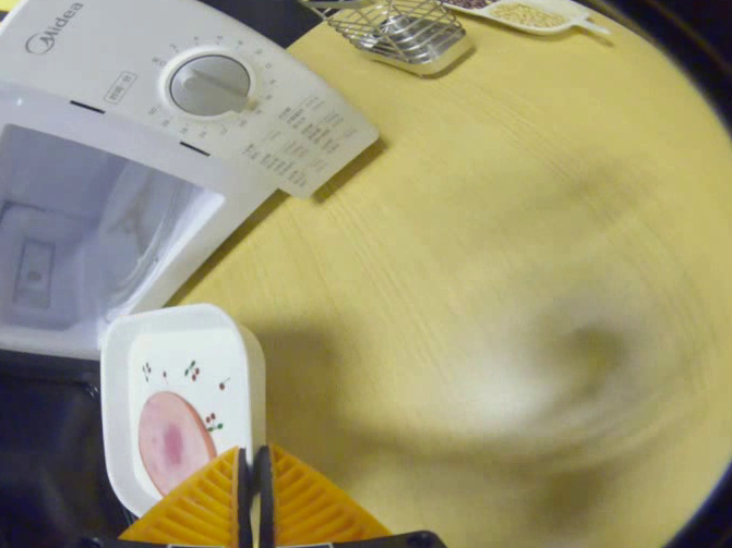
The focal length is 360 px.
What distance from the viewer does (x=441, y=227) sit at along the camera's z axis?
0.206 metres

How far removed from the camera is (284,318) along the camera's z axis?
0.250 meters

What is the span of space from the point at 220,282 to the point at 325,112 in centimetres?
20.1

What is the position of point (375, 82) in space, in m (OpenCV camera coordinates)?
(0.025, -0.185, 0.261)

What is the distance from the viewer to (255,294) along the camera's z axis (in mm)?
273

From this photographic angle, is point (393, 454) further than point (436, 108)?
No

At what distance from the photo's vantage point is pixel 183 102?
139mm

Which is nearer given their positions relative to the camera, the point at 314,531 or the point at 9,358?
the point at 314,531

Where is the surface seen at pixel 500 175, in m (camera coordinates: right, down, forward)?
(0.085, -0.066, 0.192)

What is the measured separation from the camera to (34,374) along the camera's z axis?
0.919 feet

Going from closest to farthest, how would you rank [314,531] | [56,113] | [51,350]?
[314,531]
[56,113]
[51,350]

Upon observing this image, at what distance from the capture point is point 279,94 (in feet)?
0.532

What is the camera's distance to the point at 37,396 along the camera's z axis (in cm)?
27.2

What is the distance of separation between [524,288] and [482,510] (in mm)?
132

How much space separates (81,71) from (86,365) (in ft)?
1.457

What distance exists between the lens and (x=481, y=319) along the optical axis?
18.0 centimetres

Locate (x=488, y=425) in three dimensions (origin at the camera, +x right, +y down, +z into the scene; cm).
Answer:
(7.1, 8.3, 16.0)

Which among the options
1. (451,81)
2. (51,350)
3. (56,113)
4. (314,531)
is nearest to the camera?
(314,531)

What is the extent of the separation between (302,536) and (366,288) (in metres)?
0.168

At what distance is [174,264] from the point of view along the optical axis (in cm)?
28.7

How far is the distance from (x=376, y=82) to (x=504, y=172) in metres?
0.149

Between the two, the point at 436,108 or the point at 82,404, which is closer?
the point at 436,108

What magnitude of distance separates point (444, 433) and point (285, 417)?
11.6 centimetres
